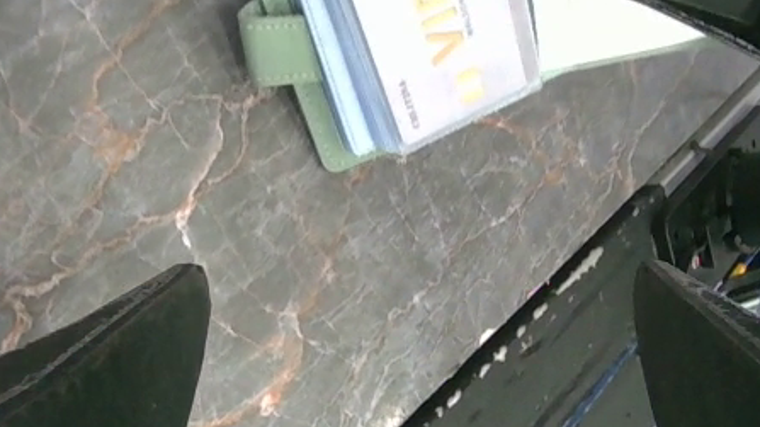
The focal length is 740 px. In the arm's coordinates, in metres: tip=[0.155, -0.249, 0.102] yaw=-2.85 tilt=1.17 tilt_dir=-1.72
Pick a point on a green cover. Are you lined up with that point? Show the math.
Green cover: at (279, 50)
Spot straight below the gripper: (192, 279)
Offset right in the picture: about 0.017 m
Offset up in the picture: about 0.068 m
Picture right, in the arm's axes = (cos(yaw), sin(yaw)) = (cos(-2.85), sin(-2.85)) = (-0.958, -0.287)
Picture up, in the arm's axes = (-sin(yaw), cos(yaw)) = (0.287, -0.958)
Move = offset right * picture right + offset up * picture up = 0.017 * (-0.958, -0.287) + 0.068 * (0.287, -0.958) = (0.003, -0.070) m
Target = tip + move = (0.155, -0.249) + (0.003, -0.070) = (0.158, -0.319) m
Distance to move = sqrt(0.003^2 + (-0.070)^2) = 0.070 m
Lined up (within 0.02 m)? 0.070 >= 0.02, so no
